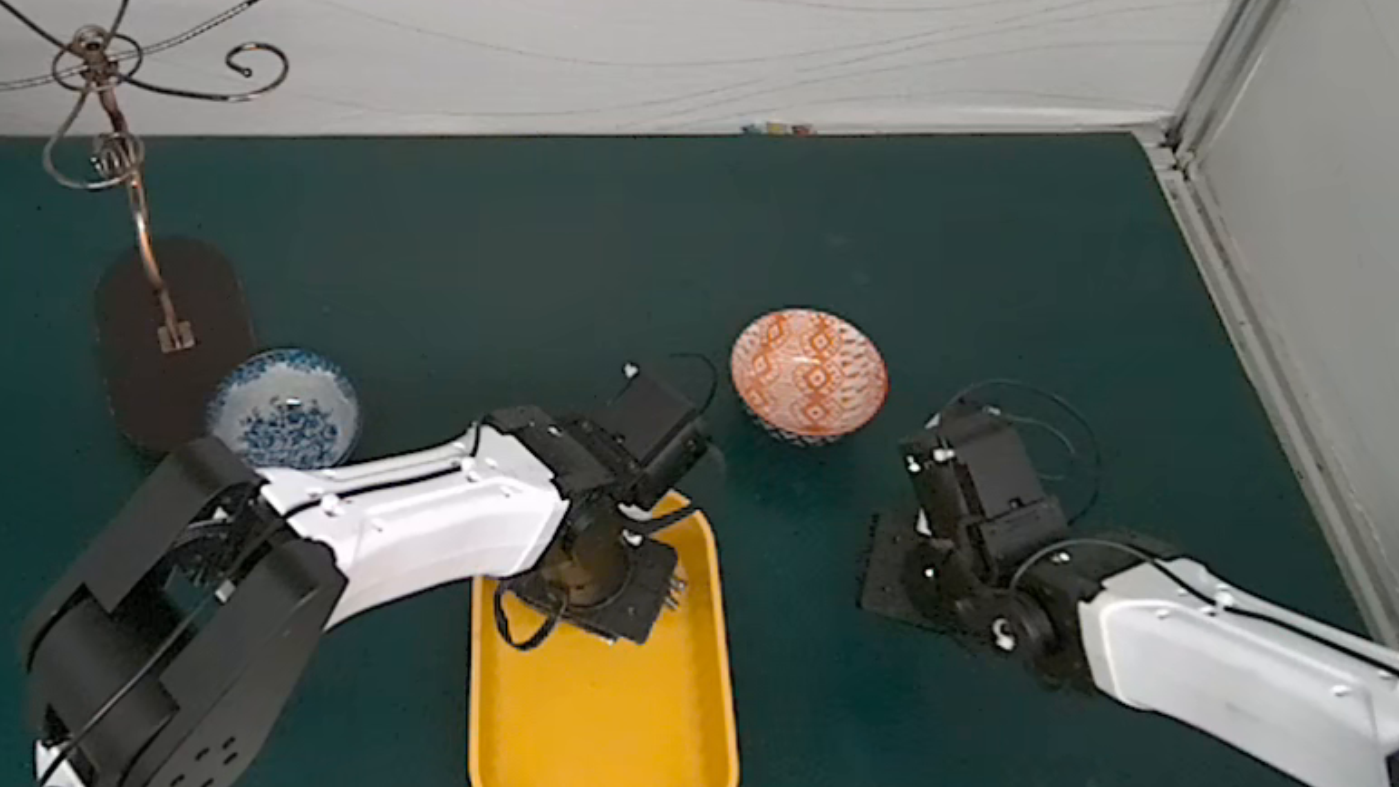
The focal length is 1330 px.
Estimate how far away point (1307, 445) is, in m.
1.08
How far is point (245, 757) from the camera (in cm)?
52.9
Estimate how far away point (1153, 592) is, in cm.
62.5
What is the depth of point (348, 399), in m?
1.00
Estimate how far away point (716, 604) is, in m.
0.87
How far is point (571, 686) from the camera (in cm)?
90.2
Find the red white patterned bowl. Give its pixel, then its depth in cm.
(809, 372), 105.8 cm
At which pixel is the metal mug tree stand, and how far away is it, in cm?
(102, 66), 83.9 cm
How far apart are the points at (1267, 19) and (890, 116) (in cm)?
32.3
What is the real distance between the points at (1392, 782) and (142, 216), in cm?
77.6
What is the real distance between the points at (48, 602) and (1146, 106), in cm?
113.0
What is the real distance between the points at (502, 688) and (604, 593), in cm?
14.8
